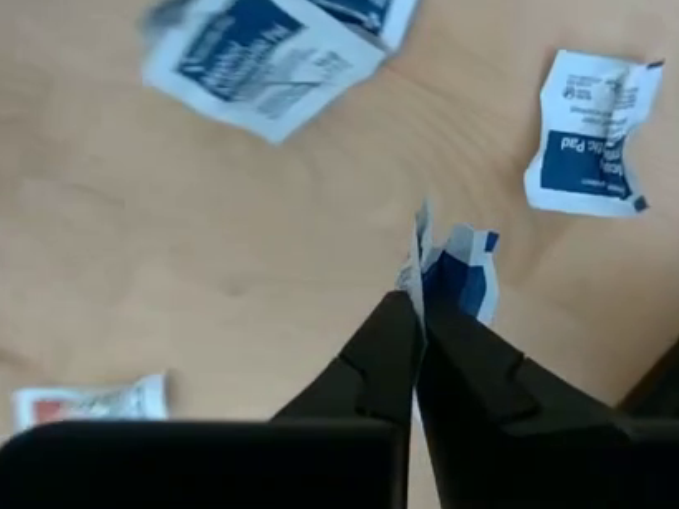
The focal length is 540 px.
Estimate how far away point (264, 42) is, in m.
0.15
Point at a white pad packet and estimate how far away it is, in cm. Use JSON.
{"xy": [590, 133], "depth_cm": 16.8}
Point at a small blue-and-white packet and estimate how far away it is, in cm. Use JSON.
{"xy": [454, 276], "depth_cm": 11.3}
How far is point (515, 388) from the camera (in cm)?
6.4
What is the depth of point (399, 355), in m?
0.07
